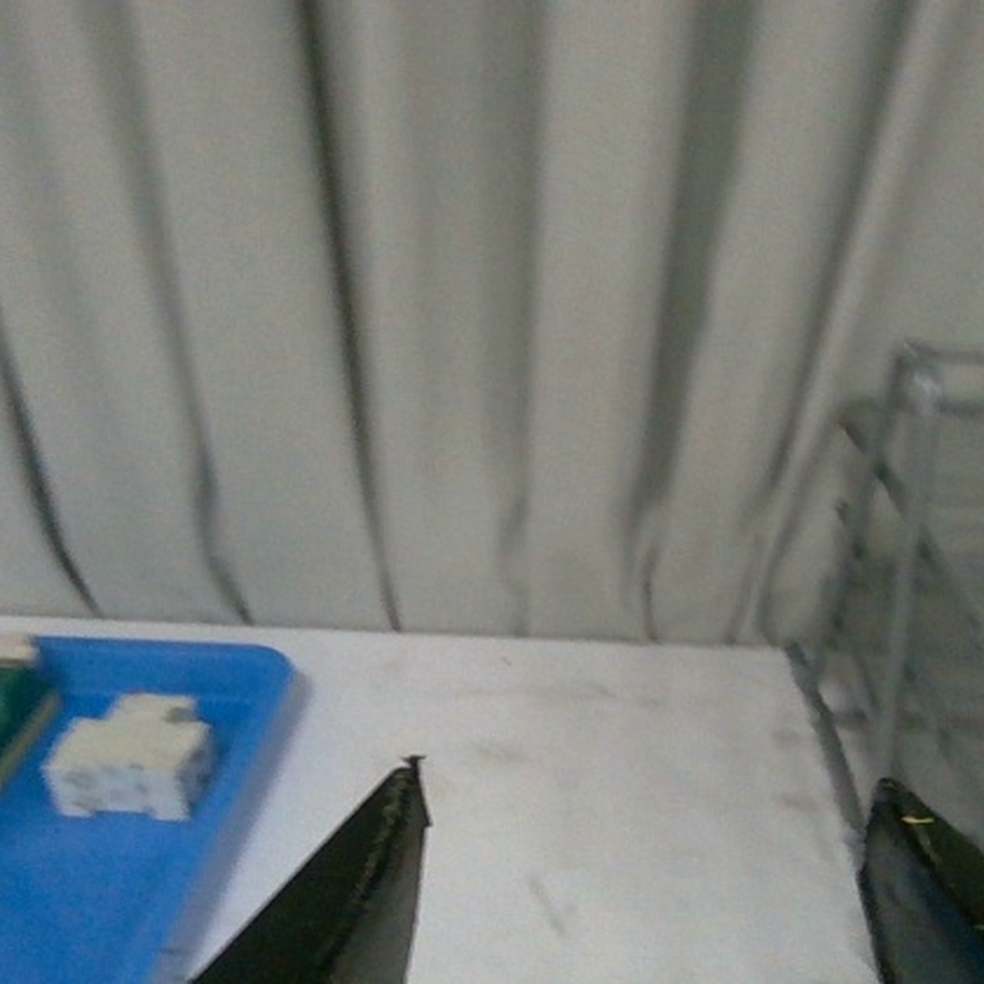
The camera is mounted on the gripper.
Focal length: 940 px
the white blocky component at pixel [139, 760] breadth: 0.09 m
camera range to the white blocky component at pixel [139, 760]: 0.52 m
